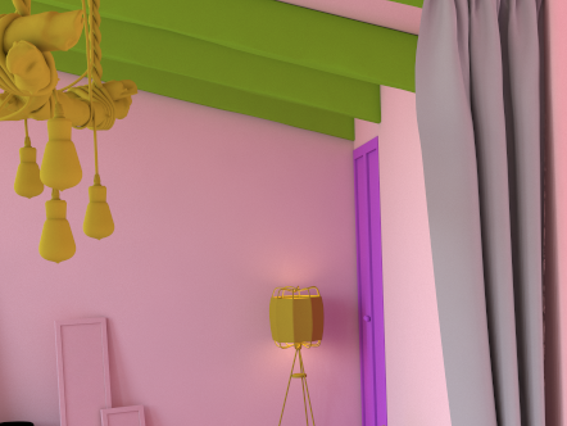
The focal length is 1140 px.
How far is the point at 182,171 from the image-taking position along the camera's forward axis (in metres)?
9.37

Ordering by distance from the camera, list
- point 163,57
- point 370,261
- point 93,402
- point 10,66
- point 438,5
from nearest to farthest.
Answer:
point 10,66 < point 438,5 < point 163,57 < point 370,261 < point 93,402

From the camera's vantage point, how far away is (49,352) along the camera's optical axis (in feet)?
30.6

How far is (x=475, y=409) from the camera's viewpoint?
3.49 m

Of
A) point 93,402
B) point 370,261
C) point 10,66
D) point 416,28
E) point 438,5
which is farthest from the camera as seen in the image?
point 93,402

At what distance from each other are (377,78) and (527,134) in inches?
92.3

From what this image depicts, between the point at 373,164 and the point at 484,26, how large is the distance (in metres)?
4.73

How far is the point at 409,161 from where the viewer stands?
6.35 m

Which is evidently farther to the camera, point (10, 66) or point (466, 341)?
point (466, 341)

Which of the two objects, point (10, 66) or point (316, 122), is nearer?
point (10, 66)

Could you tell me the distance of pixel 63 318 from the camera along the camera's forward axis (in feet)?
30.6

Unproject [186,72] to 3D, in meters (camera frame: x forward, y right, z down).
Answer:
(7.51, -0.63, -0.92)

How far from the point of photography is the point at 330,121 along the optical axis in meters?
9.28

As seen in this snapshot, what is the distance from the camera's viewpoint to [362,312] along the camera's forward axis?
931 cm

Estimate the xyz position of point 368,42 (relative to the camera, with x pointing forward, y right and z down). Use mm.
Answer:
(5725, 431, -856)

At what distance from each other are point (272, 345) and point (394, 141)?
299 centimetres

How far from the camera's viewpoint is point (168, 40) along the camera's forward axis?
296 inches

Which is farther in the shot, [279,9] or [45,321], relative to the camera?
[45,321]

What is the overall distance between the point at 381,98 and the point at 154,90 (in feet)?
7.97

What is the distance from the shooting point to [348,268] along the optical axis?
9.42 metres

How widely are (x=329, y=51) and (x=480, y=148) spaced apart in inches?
92.0

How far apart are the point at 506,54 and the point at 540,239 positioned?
59 centimetres

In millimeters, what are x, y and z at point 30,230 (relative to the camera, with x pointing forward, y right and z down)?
(9323, -2052, 141)
